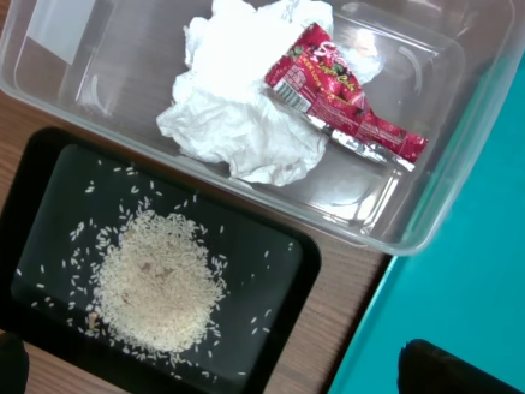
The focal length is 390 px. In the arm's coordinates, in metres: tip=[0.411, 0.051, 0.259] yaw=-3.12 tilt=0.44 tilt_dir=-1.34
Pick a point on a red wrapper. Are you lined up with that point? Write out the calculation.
Red wrapper: pixel (311, 78)
Going straight down, the gripper lands at: (242, 248)
Gap right in the picture ≈ 0.055 m
Gap up in the picture ≈ 0.141 m
Picture right, in the arm's axes = (cos(yaw), sin(yaw)) = (cos(-3.12), sin(-3.12)) = (-1.000, -0.022)
Picture up, in the arm's axes = (-sin(yaw), cos(yaw)) = (0.022, -1.000)
Move = gap right × picture right + gap up × picture up = 0.055 × (-1.000, -0.022) + 0.141 × (0.022, -1.000) = (-0.052, -0.142) m
Goal = tip + move = (0.411, 0.051) + (-0.052, -0.142) = (0.359, -0.091) m
Length of the move = √((-0.052)² + (-0.142)²) = 0.151 m
Lined up (within 0.02 m)? 0.151 ≥ 0.02, so no
